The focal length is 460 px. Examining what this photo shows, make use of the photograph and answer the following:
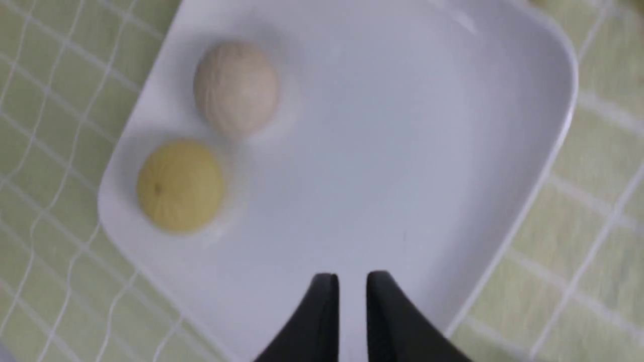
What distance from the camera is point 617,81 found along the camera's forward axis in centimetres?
23.3

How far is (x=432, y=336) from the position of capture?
0.274 ft

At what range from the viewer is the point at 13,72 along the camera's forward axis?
0.393m

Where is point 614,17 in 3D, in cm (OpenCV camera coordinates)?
(14.5, -8.8, 23.4)

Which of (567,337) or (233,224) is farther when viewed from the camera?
(233,224)

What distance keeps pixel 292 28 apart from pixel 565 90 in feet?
0.540

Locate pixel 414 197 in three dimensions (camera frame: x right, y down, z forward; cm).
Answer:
(4.8, 0.5, 26.4)

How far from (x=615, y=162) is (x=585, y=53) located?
0.058 m

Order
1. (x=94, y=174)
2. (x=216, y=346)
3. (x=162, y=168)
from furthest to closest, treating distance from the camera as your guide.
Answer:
(x=94, y=174) → (x=216, y=346) → (x=162, y=168)

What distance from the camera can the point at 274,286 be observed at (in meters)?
0.293

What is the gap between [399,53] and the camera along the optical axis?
268 mm

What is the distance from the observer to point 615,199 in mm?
232

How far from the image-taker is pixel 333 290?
0.340 feet

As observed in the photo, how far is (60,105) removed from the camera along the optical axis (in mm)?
372

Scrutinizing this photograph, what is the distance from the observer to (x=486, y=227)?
0.243 metres

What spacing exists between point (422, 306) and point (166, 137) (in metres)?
0.207

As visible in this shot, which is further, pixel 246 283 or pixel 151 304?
pixel 151 304

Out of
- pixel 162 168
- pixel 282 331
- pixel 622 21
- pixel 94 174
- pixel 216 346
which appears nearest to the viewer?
pixel 282 331

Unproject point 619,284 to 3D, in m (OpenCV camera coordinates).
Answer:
(0.144, 0.048, 0.230)

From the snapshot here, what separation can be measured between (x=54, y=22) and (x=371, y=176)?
30.3 cm

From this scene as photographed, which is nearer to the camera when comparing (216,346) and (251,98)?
(251,98)

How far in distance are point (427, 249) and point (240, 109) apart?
13.6cm

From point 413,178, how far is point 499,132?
0.052m
